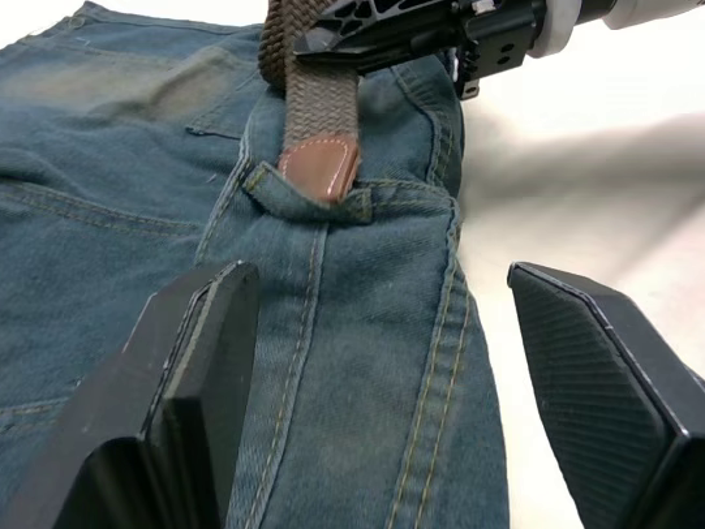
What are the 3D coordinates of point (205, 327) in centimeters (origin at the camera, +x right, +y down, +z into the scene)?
(-2.0, 0.8, 6.8)

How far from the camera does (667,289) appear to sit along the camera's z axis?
21.6cm

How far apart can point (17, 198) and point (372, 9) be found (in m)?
0.190

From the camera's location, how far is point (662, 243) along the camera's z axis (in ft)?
0.769

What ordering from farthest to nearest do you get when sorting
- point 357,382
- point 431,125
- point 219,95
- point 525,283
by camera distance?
1. point 219,95
2. point 431,125
3. point 357,382
4. point 525,283

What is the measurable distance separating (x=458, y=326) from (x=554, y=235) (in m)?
0.087

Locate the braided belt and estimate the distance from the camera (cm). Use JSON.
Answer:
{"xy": [317, 71], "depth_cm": 23.7}

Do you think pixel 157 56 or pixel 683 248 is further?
pixel 157 56

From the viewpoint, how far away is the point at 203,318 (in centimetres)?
7.0

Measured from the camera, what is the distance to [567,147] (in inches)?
11.29

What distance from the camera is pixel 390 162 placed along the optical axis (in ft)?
0.764

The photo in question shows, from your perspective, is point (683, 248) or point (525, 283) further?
point (683, 248)

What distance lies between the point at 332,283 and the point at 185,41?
0.309 metres

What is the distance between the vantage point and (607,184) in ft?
0.867

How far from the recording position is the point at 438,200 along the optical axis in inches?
8.63

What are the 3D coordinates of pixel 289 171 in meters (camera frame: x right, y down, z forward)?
(-0.027, -0.040, 0.218)

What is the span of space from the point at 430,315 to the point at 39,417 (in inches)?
5.67

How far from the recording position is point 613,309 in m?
0.072
